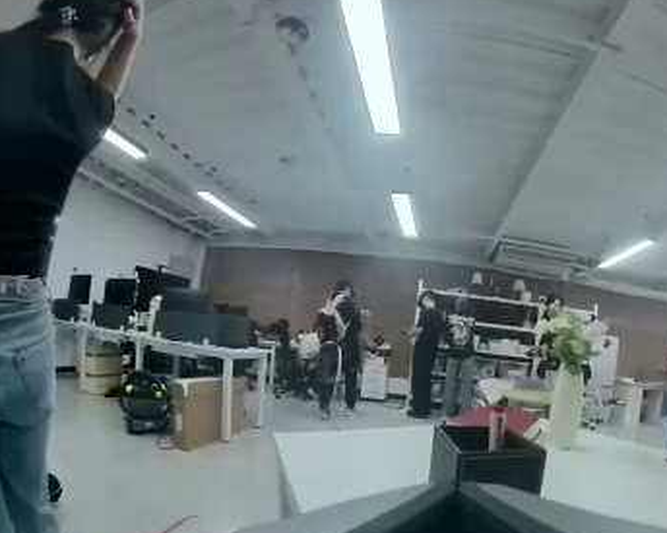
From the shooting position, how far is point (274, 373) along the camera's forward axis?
4781 mm

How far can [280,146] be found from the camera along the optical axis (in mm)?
3438

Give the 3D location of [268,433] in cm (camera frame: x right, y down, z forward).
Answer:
(-69.6, 148.6, 257.0)

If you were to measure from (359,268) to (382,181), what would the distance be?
1708mm

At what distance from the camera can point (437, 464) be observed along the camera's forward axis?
233mm

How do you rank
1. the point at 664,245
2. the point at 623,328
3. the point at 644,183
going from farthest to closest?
1. the point at 623,328
2. the point at 664,245
3. the point at 644,183

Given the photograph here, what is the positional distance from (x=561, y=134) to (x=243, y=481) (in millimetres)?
3579

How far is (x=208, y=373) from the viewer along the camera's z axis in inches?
120.94

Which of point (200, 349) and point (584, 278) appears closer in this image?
point (200, 349)

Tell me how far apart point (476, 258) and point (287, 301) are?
10.608 ft

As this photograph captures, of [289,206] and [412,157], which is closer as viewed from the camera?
[412,157]

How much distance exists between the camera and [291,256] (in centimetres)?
542.2

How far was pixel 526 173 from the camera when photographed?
252.7 centimetres

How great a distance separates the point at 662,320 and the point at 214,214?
7924mm

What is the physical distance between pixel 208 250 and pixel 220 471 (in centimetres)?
483.4

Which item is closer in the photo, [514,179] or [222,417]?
[222,417]

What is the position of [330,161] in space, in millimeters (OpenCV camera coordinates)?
(-65, -1104, 3269)

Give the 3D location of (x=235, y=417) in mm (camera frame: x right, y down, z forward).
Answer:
(-944, 1264, 2496)

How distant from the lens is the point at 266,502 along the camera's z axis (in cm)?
140.7

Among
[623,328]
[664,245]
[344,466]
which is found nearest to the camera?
[344,466]

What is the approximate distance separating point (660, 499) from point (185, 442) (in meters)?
2.603

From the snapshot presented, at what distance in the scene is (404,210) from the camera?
3495mm

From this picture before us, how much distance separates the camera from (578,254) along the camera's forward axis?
3.491m
